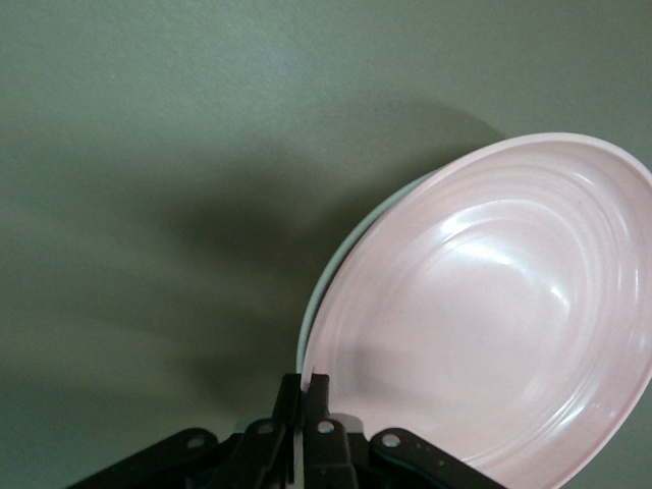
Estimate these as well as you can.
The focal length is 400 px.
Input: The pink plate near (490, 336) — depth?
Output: 18.2 cm
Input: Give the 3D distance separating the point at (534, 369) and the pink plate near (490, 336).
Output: 3.3 cm
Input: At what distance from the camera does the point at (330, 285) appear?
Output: 15.1 cm
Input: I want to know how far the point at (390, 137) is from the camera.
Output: 18.0 cm
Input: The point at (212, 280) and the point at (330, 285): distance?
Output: 6.4 cm
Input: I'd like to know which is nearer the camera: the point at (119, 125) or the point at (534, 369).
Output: the point at (119, 125)
